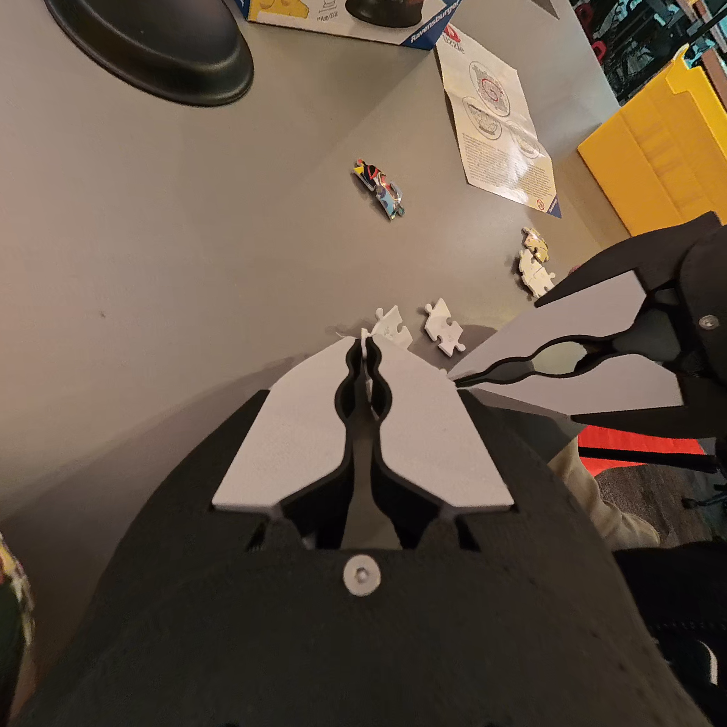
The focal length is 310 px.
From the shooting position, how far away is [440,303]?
206 mm

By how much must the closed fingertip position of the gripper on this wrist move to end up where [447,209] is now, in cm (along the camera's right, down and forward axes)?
(6.6, -11.2, 9.9)

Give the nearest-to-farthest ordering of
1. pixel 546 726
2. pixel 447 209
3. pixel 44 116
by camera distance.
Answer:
1. pixel 546 726
2. pixel 44 116
3. pixel 447 209

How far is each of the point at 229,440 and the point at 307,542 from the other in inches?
3.21

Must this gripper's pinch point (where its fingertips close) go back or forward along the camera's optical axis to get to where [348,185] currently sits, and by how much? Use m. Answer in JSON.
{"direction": "forward", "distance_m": 0.055}

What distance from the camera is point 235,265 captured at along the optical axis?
14.9 cm

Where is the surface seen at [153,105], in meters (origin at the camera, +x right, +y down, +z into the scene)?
(-0.102, -0.126, 0.149)

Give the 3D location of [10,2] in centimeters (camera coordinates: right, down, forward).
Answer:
(-15.0, -15.4, 13.0)

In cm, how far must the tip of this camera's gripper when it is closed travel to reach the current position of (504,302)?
16.1

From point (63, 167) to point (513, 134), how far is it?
38.0cm

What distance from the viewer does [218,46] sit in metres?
0.160

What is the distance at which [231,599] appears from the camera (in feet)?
0.151

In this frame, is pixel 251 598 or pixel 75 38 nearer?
pixel 251 598

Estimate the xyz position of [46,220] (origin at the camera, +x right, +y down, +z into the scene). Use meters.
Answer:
(-0.122, -0.055, 0.117)

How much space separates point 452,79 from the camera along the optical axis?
294 mm

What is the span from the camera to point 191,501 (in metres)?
0.064

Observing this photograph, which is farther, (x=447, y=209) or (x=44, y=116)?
(x=447, y=209)

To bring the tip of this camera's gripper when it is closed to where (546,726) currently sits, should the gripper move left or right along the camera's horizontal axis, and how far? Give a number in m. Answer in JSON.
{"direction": "right", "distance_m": 0.021}

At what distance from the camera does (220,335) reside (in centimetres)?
13.7

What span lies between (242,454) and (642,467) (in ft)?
7.835

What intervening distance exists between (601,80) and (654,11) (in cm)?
364.0

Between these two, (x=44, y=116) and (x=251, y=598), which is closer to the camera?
(x=251, y=598)

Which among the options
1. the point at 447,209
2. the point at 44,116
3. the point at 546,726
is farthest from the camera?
the point at 447,209

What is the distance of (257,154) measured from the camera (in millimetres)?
170

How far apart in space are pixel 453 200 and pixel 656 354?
178 millimetres

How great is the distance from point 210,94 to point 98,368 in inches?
5.97

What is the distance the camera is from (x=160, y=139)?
5.75 inches
